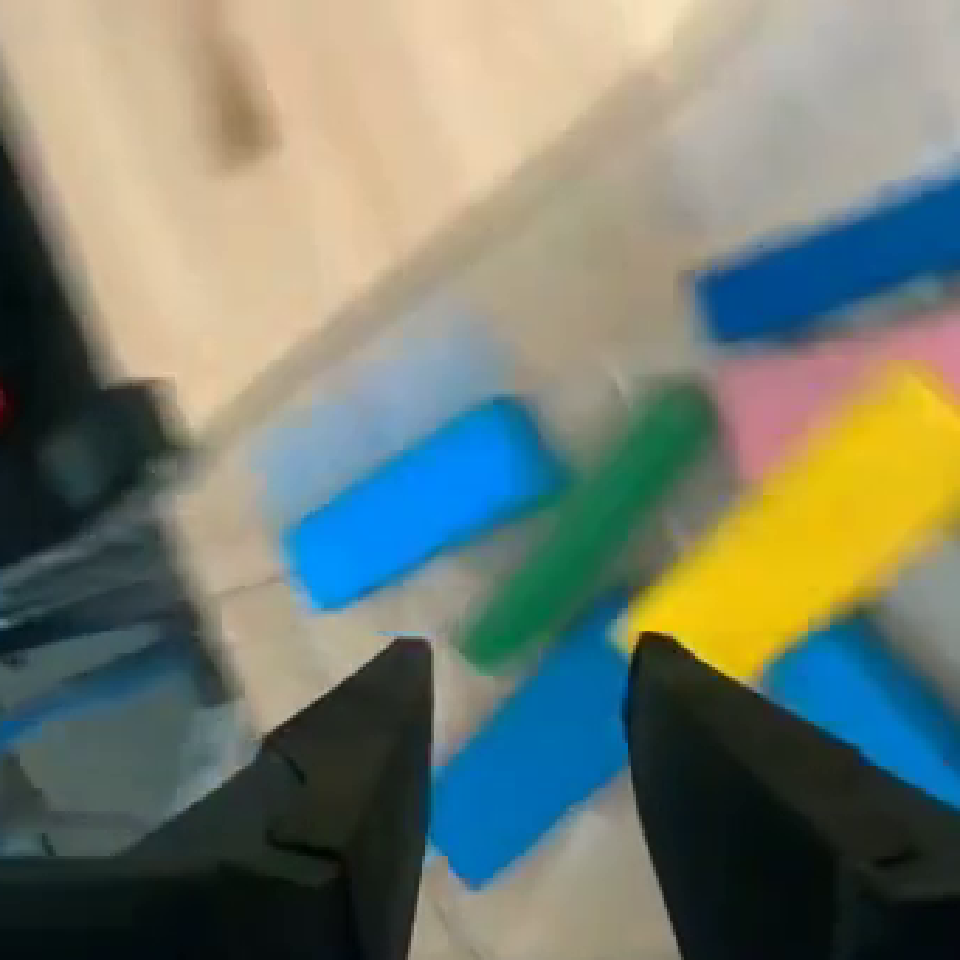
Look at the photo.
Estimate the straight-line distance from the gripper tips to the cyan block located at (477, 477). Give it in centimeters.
10.3 cm
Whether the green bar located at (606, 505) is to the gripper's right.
yes
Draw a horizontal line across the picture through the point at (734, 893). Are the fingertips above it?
yes
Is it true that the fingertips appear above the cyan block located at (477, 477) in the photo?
no
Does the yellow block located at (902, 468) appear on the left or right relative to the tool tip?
right
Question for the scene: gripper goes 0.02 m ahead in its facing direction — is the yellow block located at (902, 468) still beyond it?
yes
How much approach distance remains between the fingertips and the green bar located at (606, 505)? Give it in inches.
3.5 in
